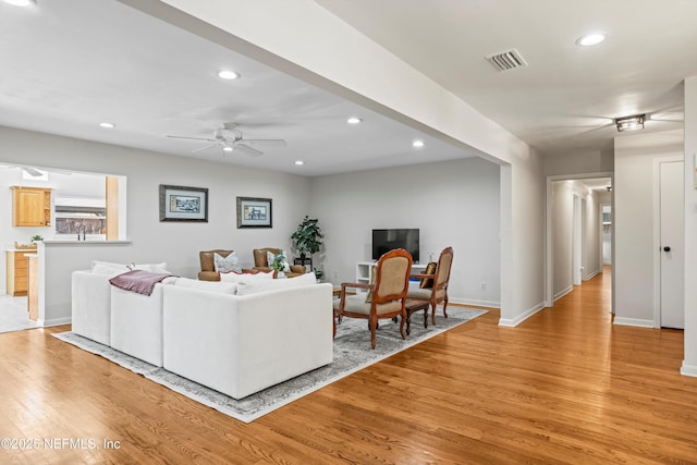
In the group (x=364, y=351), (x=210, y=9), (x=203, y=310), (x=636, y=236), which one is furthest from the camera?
(x=636, y=236)

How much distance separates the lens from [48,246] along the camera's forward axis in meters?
5.20

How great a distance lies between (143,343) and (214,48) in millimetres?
2645

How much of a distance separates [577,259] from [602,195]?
411 centimetres

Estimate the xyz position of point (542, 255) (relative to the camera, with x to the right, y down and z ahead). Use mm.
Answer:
(3194, 376, 6473)

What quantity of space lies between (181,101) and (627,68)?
392cm

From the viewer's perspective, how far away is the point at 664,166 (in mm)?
4969

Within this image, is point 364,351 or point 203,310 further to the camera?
point 364,351

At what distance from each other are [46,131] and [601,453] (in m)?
6.49

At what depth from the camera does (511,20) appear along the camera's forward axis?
94.1 inches

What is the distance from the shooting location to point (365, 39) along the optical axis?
2.56 m

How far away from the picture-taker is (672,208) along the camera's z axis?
16.2 ft

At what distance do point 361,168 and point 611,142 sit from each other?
13.7ft

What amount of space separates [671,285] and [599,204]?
807cm

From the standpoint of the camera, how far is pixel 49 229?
27.7 feet

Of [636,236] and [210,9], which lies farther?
[636,236]

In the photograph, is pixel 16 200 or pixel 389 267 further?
pixel 16 200

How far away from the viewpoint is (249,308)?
2.85 m

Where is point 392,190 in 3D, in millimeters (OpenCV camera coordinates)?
(874, -842, 7809)

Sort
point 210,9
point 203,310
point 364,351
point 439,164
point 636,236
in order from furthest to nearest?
1. point 439,164
2. point 636,236
3. point 364,351
4. point 203,310
5. point 210,9

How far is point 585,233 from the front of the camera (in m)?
9.95

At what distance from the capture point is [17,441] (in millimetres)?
2312

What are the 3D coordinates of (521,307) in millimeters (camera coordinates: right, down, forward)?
(2378, 1035, 5426)
